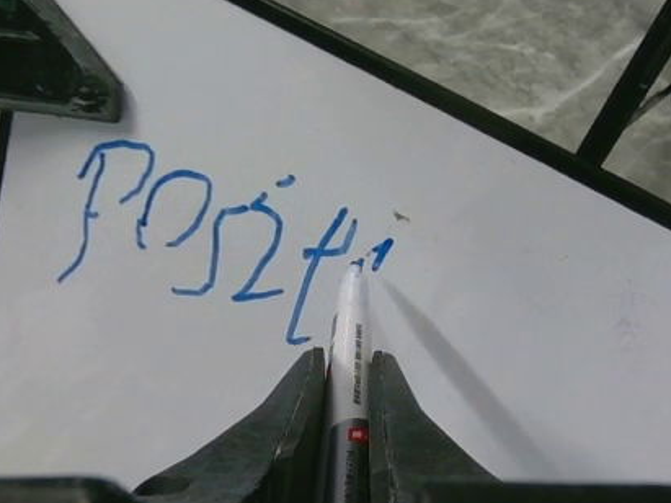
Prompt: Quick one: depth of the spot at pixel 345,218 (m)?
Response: 0.207 m

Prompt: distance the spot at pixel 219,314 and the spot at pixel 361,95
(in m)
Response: 0.094 m

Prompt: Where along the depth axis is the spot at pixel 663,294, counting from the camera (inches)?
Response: 6.9 in

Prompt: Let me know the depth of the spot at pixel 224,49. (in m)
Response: 0.211 m

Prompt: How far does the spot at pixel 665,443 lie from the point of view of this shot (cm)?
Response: 18.4 cm

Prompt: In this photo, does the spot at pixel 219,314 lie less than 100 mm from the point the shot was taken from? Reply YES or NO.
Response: NO

